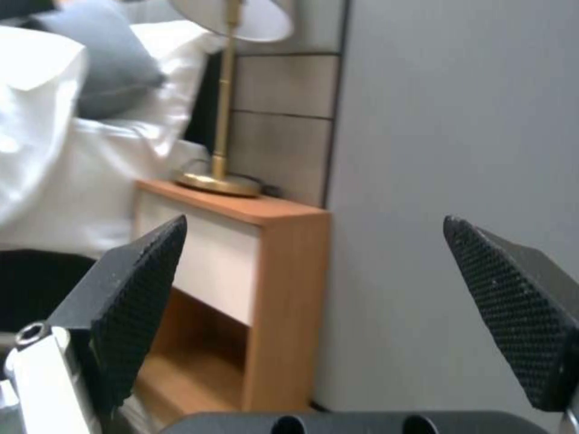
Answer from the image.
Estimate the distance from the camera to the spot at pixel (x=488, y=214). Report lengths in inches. 23.9 in
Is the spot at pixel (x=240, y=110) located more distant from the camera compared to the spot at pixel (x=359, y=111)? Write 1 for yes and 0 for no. 1
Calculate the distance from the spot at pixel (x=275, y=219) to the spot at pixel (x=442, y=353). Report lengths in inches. 18.4 in
